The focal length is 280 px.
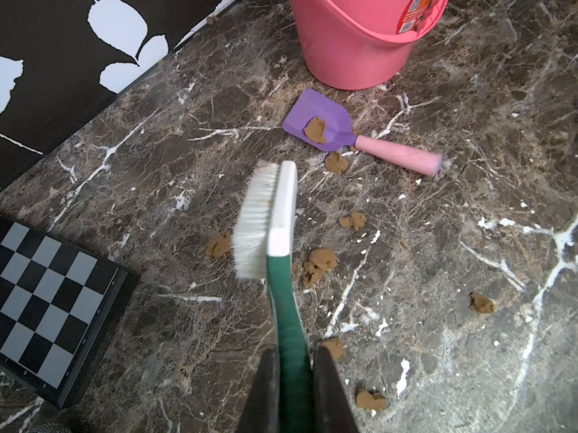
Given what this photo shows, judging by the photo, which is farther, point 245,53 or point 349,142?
point 245,53

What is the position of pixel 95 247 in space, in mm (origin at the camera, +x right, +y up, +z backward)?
(-267, -39, -390)

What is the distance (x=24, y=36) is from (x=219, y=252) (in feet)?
1.295

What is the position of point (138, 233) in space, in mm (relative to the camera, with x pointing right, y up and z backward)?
(-205, -21, -386)

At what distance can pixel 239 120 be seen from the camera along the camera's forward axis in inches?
16.45

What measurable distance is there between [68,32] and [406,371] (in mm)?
611

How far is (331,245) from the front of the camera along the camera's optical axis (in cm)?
33.6

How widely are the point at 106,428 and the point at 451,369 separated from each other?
0.366 metres

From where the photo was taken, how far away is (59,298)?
0.342 meters

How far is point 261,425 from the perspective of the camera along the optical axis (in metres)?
0.066

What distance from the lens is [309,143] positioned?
37.0cm

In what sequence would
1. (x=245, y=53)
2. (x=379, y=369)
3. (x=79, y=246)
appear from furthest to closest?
(x=245, y=53)
(x=79, y=246)
(x=379, y=369)

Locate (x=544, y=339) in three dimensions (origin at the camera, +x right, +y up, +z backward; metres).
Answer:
(0.243, -0.109, -0.273)

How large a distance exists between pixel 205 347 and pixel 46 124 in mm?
445

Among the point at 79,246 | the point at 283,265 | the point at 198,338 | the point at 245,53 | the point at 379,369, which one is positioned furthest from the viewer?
the point at 245,53

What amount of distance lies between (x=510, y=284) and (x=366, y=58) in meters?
0.280

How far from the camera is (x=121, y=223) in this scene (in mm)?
396

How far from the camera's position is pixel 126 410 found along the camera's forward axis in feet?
1.045

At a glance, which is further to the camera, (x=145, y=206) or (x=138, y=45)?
(x=138, y=45)

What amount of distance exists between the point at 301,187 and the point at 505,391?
28.0 centimetres

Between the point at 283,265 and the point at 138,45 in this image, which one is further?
the point at 138,45

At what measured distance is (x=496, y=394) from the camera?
0.267m

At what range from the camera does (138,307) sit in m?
0.353
